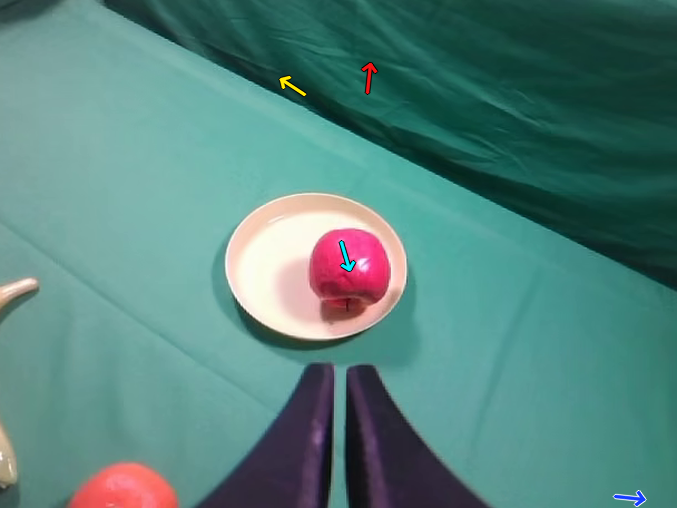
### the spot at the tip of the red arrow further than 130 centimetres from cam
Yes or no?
No.

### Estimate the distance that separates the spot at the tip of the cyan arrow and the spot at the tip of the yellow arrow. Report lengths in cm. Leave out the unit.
35.2

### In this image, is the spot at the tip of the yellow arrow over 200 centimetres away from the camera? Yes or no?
No.

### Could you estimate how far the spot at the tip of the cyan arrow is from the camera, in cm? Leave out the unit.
47.6

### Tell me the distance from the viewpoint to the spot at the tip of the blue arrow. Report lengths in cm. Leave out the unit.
46.6

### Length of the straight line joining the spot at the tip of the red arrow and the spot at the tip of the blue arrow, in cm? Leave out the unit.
50.9

